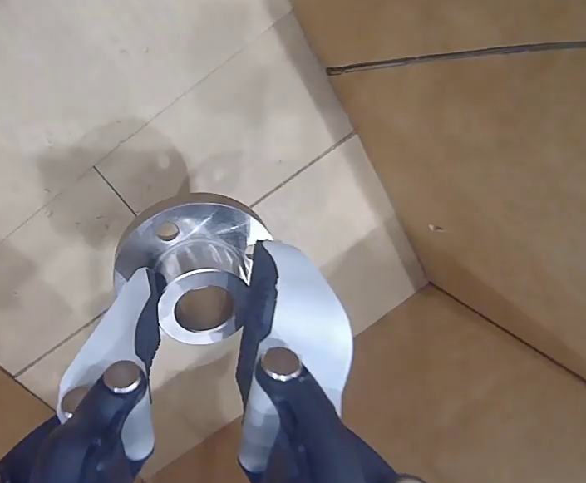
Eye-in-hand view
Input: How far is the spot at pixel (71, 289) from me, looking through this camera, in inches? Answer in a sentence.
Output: Relative to the camera, the spot at pixel (71, 289) sits at a depth of 7.2 in.
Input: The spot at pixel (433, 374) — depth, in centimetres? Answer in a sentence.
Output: The distance between the lens and the spot at pixel (433, 374) is 21.4 cm.
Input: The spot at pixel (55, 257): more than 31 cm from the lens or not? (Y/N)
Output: N
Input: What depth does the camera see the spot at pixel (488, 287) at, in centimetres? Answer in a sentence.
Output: The range from the camera to the spot at pixel (488, 287) is 20.2 cm.
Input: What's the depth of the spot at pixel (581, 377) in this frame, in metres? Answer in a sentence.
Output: The spot at pixel (581, 377) appears at a camera distance of 0.180 m.
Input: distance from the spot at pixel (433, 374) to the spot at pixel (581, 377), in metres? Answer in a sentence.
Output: Between the spot at pixel (433, 374) and the spot at pixel (581, 377), the distance is 0.060 m.
